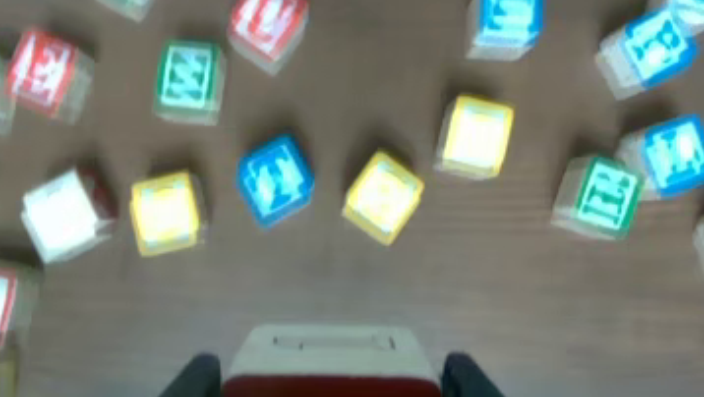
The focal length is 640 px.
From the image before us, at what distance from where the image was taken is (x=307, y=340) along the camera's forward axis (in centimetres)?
9.9

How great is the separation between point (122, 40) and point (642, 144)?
0.925ft

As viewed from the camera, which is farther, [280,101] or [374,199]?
[280,101]

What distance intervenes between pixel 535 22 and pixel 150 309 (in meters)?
0.253

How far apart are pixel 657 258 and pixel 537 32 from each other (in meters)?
0.142

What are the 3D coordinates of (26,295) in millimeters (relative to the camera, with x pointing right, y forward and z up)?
(-170, 327, -51)

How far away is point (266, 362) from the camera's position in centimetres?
8.5

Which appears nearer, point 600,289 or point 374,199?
point 374,199

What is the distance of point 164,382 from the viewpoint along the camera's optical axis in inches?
13.54

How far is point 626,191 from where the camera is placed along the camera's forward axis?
0.328 m

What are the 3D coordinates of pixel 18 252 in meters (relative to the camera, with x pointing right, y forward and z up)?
(-0.182, 0.341, -0.030)

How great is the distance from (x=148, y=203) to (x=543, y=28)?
0.770 ft

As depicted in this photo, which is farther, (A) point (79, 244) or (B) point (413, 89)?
(B) point (413, 89)

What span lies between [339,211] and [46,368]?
180 millimetres

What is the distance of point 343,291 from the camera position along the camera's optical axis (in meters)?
0.350

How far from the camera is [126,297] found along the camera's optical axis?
0.344 m

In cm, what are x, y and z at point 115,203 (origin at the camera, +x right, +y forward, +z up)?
(-13.0, 34.4, -0.3)

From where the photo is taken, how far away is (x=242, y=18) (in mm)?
320

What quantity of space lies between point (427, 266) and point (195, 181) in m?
0.133

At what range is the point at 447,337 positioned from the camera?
353 mm

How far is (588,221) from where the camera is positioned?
330mm
